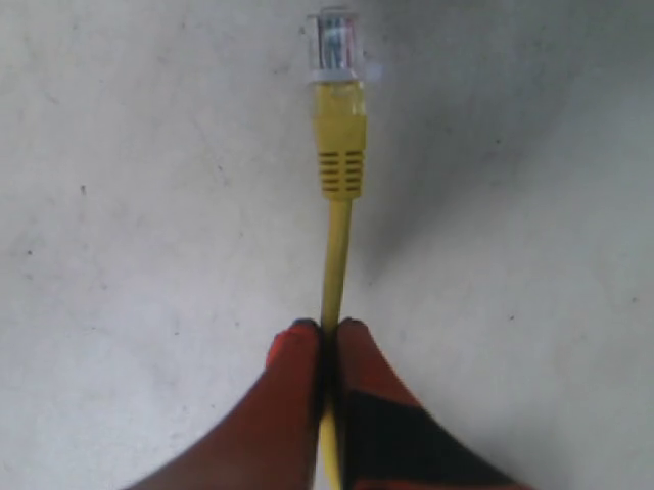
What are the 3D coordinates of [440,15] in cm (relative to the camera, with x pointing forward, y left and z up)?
(14.0, -3.2, 5.7)

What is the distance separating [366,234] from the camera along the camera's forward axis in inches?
5.85

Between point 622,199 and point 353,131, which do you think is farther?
point 622,199

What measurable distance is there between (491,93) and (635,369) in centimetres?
9.7

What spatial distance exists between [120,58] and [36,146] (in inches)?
1.35

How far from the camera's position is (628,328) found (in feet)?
0.513

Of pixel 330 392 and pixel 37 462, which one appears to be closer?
pixel 330 392

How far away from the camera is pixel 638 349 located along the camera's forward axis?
158 mm

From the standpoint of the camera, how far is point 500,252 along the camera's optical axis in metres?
0.151

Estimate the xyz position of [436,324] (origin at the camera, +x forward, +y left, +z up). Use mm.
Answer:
(154, -34, -31)

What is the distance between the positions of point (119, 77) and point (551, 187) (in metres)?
0.127

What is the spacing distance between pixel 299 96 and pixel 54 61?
0.067 metres

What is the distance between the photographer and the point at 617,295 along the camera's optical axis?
15.4 cm

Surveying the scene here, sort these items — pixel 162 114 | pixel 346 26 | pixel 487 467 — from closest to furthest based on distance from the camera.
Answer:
pixel 487 467 < pixel 346 26 < pixel 162 114

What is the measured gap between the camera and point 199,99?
14.1 cm

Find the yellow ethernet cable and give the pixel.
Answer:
(339, 183)

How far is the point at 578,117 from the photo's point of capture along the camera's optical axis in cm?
14.5

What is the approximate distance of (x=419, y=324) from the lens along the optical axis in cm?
15.4
